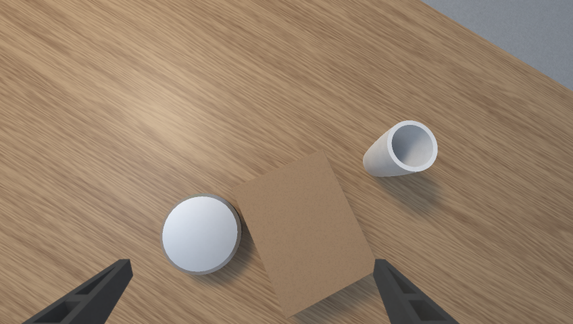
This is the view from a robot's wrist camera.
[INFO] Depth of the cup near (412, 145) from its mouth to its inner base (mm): 76
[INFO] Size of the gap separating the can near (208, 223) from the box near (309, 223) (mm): 6
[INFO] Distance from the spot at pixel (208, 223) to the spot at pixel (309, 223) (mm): 107
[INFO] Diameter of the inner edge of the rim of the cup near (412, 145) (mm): 45
